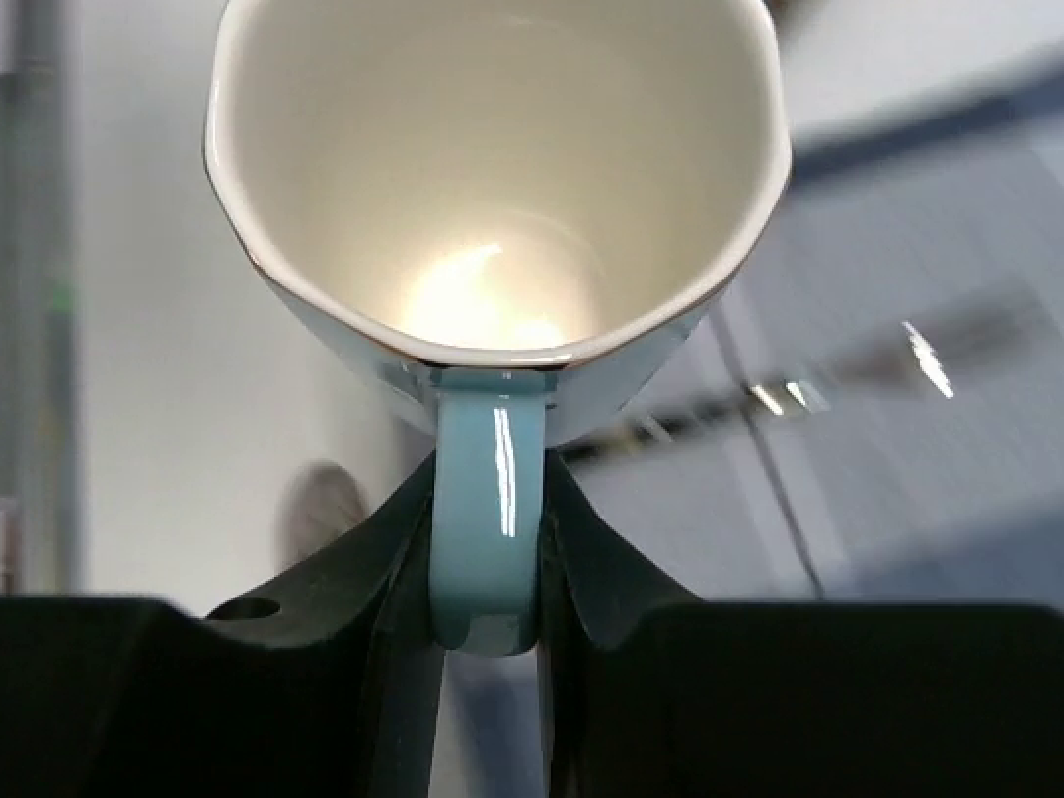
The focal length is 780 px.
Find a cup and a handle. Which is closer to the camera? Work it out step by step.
Cup: pixel (498, 145), depth ≈ 15.8 cm
Handle: pixel (490, 459), depth ≈ 10.9 cm
Comparison: 10.9 < 15.8
Answer: handle
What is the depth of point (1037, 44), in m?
0.355
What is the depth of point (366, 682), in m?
0.061
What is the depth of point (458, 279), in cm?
17.2
